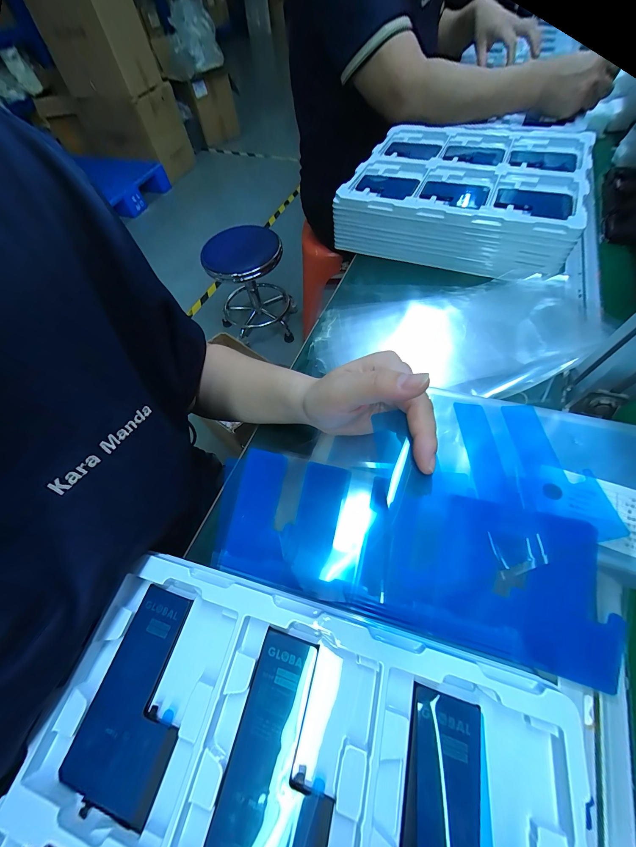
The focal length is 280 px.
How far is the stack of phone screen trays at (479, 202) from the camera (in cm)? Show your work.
Opposite edges: (335, 194), (587, 218)
Physical size: about 41.3 cm
Apparent size = sqrt((587 - 335)^2 + (218 - 194)^2) = 253 px
Depth = focal length * physical size / apparent size = 280 * 41.3 / 253 = 45.7 cm
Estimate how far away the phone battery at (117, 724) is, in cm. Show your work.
Opposite edges: (183, 597), (97, 809)
Physical size: about 15.7 cm
Apparent size = sqrt((183 - 97)^2 + (809 - 597)^2) = 229 px
Depth = focal length * physical size / apparent size = 280 * 15.7 / 229 = 19.2 cm
